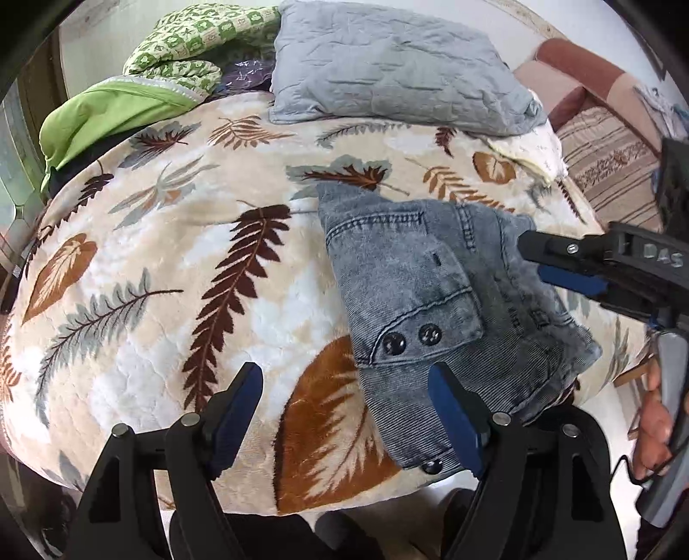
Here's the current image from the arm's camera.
Prompt: Find the depth of point x=270, y=220.
Response: roughly 26.3 centimeters

Prompt: What's the camera's distance to point x=224, y=231?
Response: roughly 24.6 centimeters

Prompt: Give the pixel coordinates of a leaf-patterned blanket.
Response: x=172, y=280

Prompt: Where in the image can you see the folded grey-blue denim pants?
Response: x=409, y=276

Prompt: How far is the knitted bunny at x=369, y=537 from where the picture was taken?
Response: not visible

